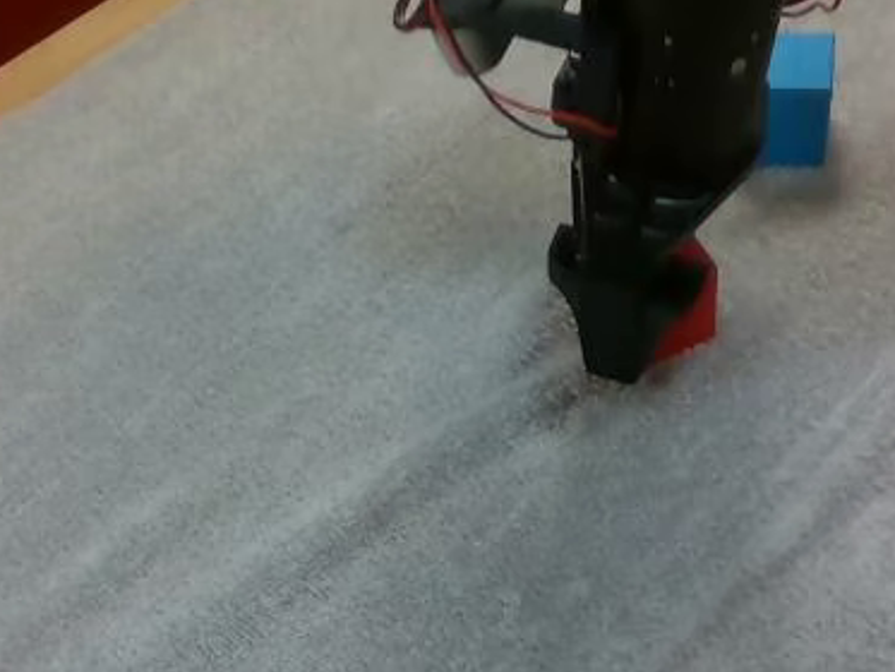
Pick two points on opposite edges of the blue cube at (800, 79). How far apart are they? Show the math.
Actual size ≈ 5.6 cm
Endpoints: (792, 169), (805, 31)
Apparent size = √((805 - 792)² + (169 - 31)²) = 139 px
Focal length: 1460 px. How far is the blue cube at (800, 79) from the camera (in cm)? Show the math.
Distance from the camera = focal length · actual size / apparent size = 1460 · 5.6 / 139 = 58.8 cm
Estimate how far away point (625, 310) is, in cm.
52.3
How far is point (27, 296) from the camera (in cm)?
62.8
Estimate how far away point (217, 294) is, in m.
0.618
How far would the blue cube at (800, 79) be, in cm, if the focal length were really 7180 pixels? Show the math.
Distance from the camera = focal length · actual size / apparent size = 7180 · 5.6 / 139 = 289.3 cm
